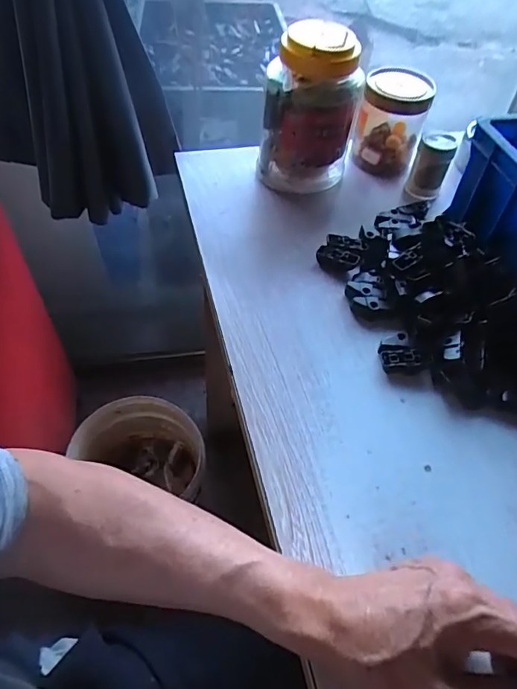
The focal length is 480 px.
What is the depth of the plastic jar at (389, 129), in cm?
63.6
